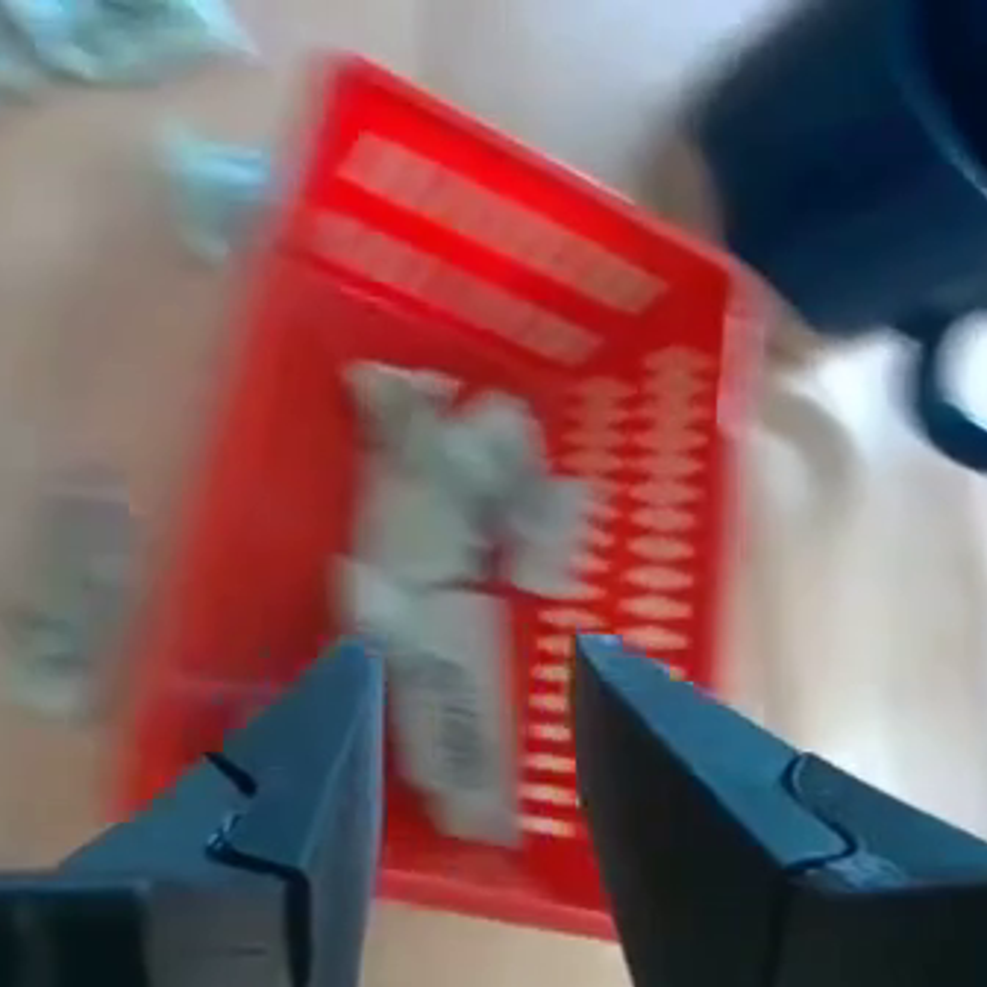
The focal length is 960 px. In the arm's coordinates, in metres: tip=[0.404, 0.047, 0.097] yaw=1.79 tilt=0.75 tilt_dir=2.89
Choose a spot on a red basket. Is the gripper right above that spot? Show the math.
Red basket: at (453, 262)
Where the gripper would land: (260, 743)
Gap right in the picture ~ 0.036 m
Gap up in the picture ~ 0.112 m
Picture right, in the arm's axes = (cos(yaw), sin(yaw)) = (cos(1.79), sin(1.79)) = (-0.217, 0.976)
Picture up, in the arm's axes = (-sin(yaw), cos(yaw)) = (-0.976, -0.217)
Move = gap right * picture right + gap up * picture up = 0.036 * (-0.217, 0.976) + 0.112 * (-0.976, -0.217) = (-0.117, 0.011) m
New position = tip + move = (0.404, 0.047) + (-0.117, 0.011) = (0.287, 0.058) m
Length of the move = sqrt((-0.117)**2 + 0.011**2) = 0.118 m
Lined up (within 0.02 m)? 0.118 >= 0.02, so no
